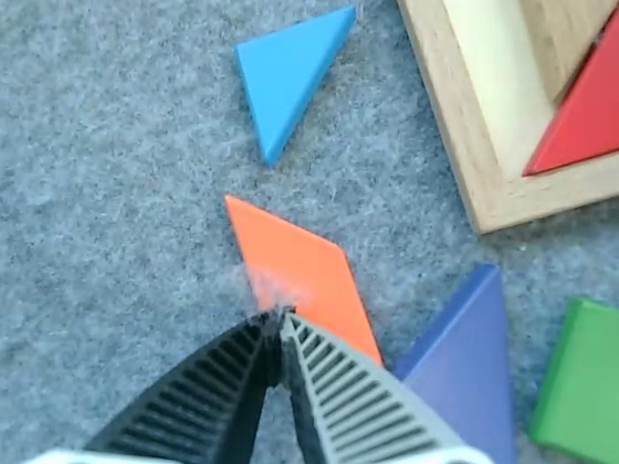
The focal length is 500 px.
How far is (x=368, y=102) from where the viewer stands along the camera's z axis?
0.139 metres

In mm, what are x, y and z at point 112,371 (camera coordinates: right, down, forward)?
(-56, 40, 141)

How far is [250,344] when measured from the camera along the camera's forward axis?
0.111 metres

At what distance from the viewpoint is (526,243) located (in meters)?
0.130

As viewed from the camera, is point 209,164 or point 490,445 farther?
point 209,164

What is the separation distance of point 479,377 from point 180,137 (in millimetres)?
103

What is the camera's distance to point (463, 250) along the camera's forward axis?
131 millimetres

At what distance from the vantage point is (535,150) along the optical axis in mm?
126

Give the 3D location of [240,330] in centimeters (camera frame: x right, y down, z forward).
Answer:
(-1.6, 2.2, 11.3)

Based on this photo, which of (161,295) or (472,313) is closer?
(472,313)

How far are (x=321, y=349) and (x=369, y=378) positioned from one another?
1.3 centimetres

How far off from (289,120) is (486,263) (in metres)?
0.064

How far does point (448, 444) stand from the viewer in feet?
0.262

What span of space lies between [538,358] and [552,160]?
0.161ft

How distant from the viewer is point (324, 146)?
5.50 inches

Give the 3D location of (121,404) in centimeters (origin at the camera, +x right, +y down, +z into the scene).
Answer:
(-5.3, 4.9, 14.0)

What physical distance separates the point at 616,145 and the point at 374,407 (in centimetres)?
8.6

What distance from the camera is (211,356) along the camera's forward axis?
104 millimetres

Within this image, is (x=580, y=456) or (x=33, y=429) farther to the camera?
(x=33, y=429)

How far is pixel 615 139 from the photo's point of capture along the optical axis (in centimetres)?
12.0
